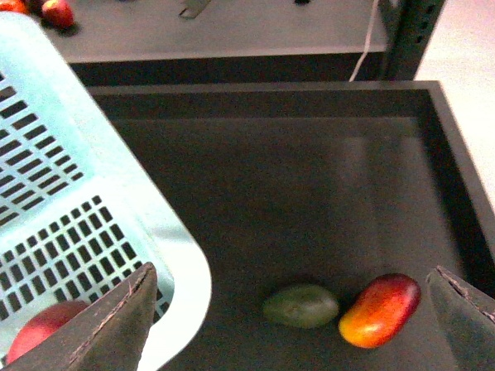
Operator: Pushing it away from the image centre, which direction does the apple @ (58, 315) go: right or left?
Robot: left
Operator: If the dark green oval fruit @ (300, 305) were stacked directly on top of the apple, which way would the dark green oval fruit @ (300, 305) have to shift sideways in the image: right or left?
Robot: left
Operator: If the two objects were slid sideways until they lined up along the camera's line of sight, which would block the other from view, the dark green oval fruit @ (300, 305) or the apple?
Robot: the apple
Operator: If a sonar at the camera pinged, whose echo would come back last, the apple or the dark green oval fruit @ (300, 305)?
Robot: the dark green oval fruit
